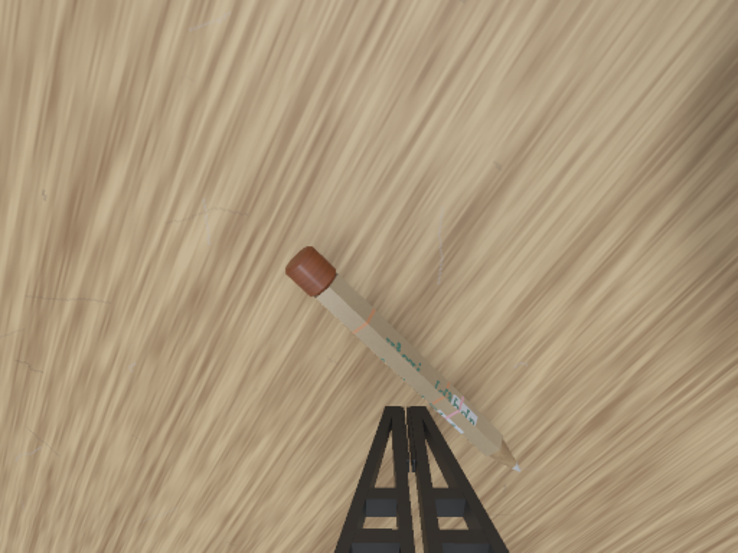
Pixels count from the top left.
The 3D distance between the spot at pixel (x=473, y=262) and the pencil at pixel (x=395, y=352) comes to 0.035 metres.
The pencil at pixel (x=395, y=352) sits 0.126 metres from the camera.
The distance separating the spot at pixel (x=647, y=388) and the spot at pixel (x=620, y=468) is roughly 0.040 metres.
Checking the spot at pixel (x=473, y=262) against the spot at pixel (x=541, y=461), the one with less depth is the spot at pixel (x=473, y=262).
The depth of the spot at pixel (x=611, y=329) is 0.131 metres.
